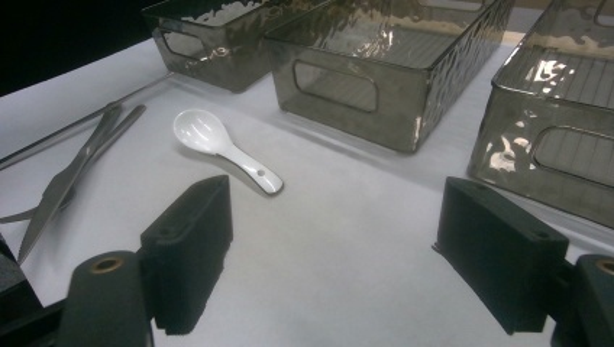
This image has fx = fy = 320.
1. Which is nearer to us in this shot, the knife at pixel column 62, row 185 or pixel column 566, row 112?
Closer: pixel column 566, row 112
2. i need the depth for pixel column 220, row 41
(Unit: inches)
About 12.7 in from the camera.
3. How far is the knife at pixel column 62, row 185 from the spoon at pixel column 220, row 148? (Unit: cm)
About 13.6 cm.
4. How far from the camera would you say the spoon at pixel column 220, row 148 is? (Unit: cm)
Estimated at 28.7 cm.
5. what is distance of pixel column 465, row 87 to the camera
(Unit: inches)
Its depth is about 12.6 in.
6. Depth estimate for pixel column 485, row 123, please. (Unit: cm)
About 20.5 cm from the camera.
